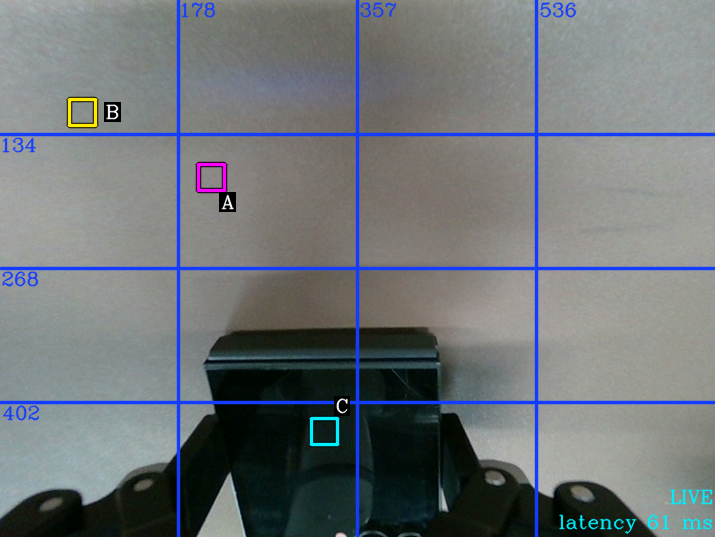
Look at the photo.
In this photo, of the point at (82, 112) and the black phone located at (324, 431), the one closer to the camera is the point at (82, 112).
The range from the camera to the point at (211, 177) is 5 inches.
